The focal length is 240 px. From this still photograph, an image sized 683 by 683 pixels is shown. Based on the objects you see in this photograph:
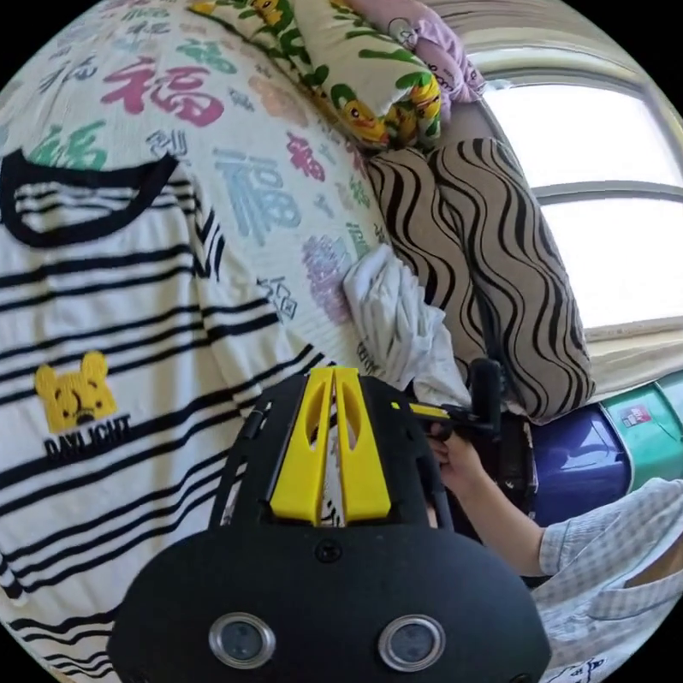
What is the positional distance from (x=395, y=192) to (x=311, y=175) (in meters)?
0.448

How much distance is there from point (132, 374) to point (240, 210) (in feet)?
0.919

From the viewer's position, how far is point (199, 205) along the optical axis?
25.1 cm

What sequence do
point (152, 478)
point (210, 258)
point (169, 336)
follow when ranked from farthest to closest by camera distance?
1. point (210, 258)
2. point (169, 336)
3. point (152, 478)

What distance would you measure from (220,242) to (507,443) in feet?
3.555

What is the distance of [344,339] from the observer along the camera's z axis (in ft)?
1.514

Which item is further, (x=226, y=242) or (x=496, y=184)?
(x=496, y=184)

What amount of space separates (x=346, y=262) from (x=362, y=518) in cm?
54.2

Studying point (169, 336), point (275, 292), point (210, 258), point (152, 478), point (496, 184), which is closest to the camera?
point (152, 478)

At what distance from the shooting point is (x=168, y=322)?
210 mm

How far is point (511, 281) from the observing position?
0.763 m

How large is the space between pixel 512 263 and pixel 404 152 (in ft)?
2.021

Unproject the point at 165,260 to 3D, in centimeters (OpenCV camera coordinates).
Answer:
(-19.2, -9.3, 21.5)

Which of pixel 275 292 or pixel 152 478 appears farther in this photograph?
pixel 275 292

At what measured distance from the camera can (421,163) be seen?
2.632 ft

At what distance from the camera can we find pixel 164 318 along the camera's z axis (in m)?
0.207

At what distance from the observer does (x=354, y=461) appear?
0.071m

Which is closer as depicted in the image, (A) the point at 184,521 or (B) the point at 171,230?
(A) the point at 184,521

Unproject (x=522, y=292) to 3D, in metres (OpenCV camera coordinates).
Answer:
(0.676, -0.198, 0.749)

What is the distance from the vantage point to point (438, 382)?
58.7 cm

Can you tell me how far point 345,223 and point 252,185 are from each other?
29.6 centimetres

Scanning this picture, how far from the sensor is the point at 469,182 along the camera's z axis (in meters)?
0.749

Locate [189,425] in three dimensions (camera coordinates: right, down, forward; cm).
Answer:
(-15.1, 8.1, 20.0)
